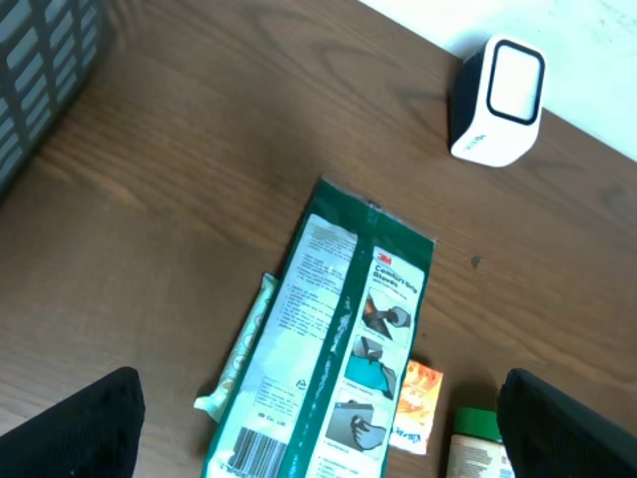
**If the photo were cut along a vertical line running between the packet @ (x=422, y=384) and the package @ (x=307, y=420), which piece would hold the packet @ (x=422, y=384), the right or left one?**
right

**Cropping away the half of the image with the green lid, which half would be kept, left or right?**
left

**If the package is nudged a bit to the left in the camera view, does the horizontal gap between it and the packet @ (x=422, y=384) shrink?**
no

